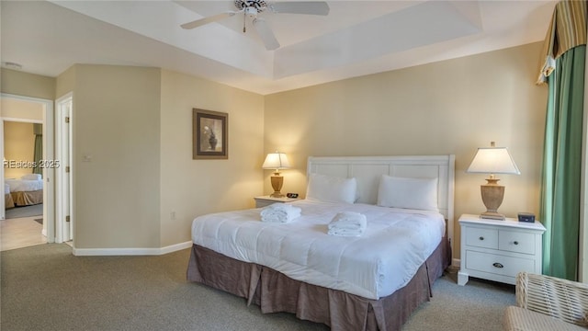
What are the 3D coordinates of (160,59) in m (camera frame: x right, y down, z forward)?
(-1.69, -1.34, 3.66)

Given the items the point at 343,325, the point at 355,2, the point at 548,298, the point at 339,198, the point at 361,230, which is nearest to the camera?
the point at 548,298

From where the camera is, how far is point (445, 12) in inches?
119

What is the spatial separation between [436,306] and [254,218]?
182 cm

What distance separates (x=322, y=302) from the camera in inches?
80.0

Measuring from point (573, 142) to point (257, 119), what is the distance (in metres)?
4.35

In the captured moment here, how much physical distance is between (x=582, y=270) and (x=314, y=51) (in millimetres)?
3587

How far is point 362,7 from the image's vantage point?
127 inches

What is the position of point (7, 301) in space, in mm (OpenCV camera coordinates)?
(-2585, 1224, 2613)

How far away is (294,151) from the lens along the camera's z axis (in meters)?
5.13

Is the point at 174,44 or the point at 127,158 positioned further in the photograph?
the point at 127,158

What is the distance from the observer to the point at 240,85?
4930 mm

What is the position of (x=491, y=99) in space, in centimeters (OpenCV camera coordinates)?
(228, -76, 334)

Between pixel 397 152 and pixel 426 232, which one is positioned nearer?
pixel 426 232

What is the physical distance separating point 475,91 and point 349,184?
73.9 inches

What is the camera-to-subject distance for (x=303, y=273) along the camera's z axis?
2092mm

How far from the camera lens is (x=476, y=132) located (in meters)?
3.44

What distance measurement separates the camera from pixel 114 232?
13.1ft

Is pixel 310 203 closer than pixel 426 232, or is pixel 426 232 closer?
pixel 426 232

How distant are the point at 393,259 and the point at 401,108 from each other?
265 cm

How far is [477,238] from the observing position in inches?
115

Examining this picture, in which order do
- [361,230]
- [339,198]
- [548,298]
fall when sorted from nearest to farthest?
[548,298]
[361,230]
[339,198]

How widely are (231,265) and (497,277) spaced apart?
256 cm
